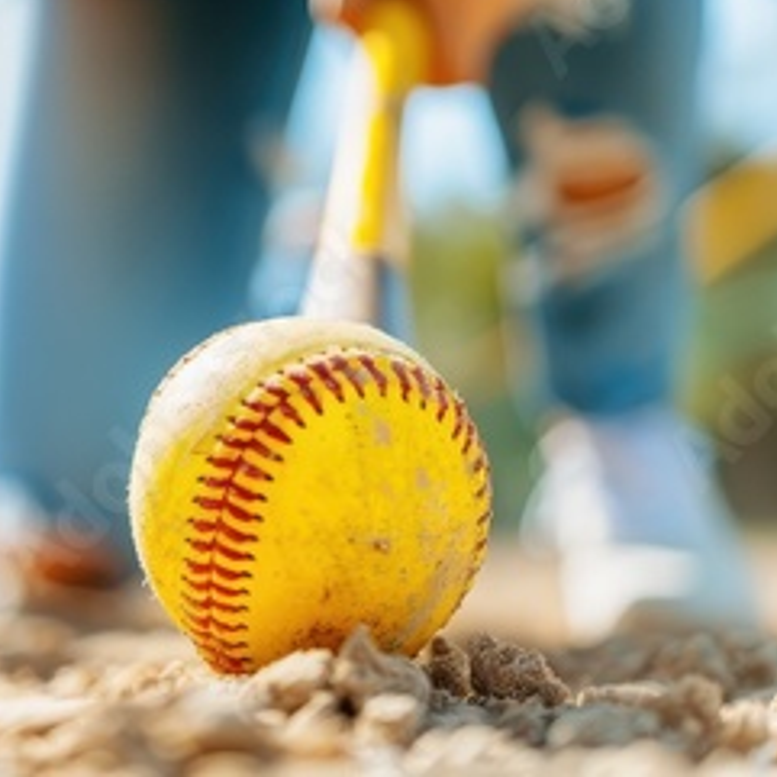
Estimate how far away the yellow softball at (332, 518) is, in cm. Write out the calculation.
Opposite edges: (128, 495), (491, 495)
True size ≈ 9.0 cm
Apparent size = 491 - 128 = 363 px
Focal length ≈ 3320 px
Distance from the camera = focal length · true size / apparent size = 3320 · 9.0 / 363 = 82.3 cm
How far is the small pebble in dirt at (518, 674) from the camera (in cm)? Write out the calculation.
Opposite edges: (470, 672), (570, 689)
True size ≈ 2.5 cm
Apparent size = √((570 - 470)² + (689 - 672)²) = 101 px
Distance from the camera = focal length · true size / apparent size = 3320 · 2.5 / 101 = 82.2 cm
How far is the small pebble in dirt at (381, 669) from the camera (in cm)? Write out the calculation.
Opposite edges: (330, 680), (429, 680)
True size ≈ 2.3 cm
Apparent size = 429 - 330 = 99 px
Distance from the camera = focal length · true size / apparent size = 3320 · 2.3 / 99 = 77.1 cm
